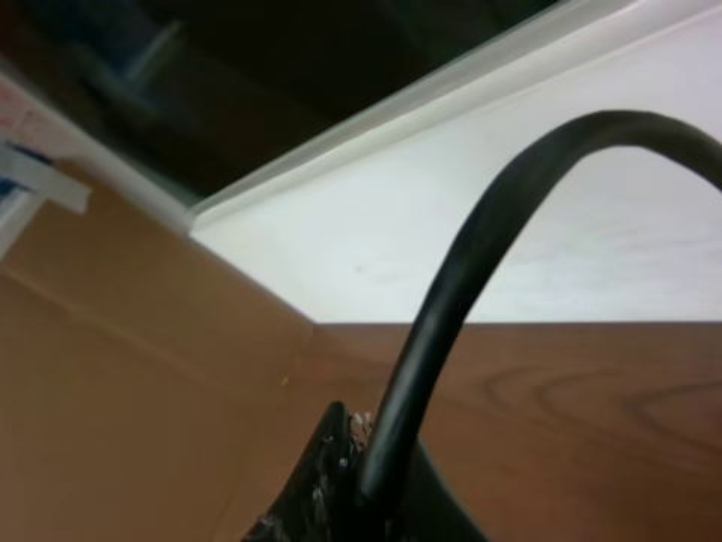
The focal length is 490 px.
Camera distance of the spot at pixel (658, 500) (cm)?
=> 46.5 centimeters.
For this image, is the camera closer to the spot at pixel (266, 271) or not, when compared with the spot at pixel (313, 464)?
=> No.
How far away from the viewer does the spot at pixel (548, 226) sit (cm)?
=> 50.3 centimeters.
depth of the spot at pixel (312, 262)
Use cm.
=> 84.9 centimeters.
Say whether the spot at pixel (634, 298) is located less than 30 centimeters from the camera that shot this.
=> No.
Given 200 centimeters, is the spot at pixel (185, 413) nearer the camera than that?
=> Yes.
